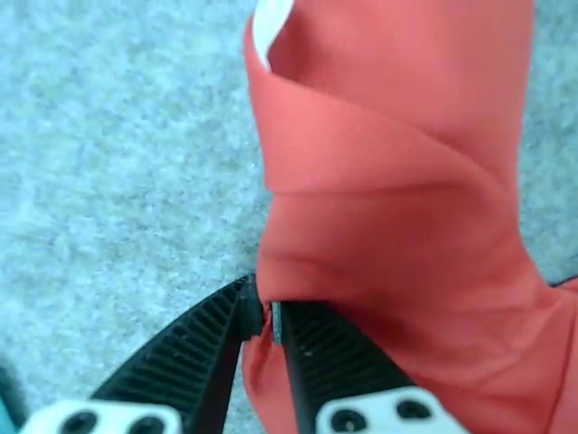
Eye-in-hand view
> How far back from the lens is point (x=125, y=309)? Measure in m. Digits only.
0.122
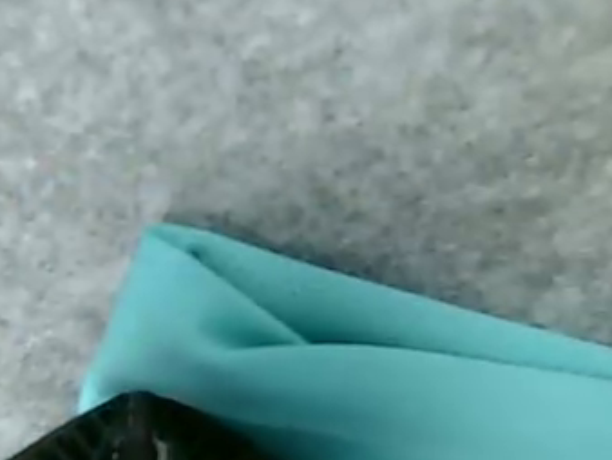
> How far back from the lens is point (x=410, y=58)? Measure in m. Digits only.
0.100
